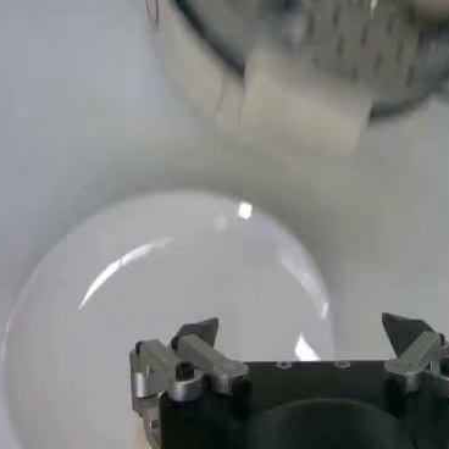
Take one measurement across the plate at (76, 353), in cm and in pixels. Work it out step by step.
Actual size ≈ 29.5 cm
Edge pixels: (6, 385), (300, 244)
Size in pixels = √((300 - 6)² + (385 - 244)²) = 326 px
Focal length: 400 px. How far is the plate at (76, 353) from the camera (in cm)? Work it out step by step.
Distance = focal length × actual size / size in pixels = 400 × 29.5 / 326 = 36.2 cm
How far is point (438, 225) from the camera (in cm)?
51.4
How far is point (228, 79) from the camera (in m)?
0.279
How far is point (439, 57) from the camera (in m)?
0.335
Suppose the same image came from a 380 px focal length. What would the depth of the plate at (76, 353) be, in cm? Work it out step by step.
Distance = focal length × actual size / size in pixels = 380 × 29.5 / 326 = 34.4 cm
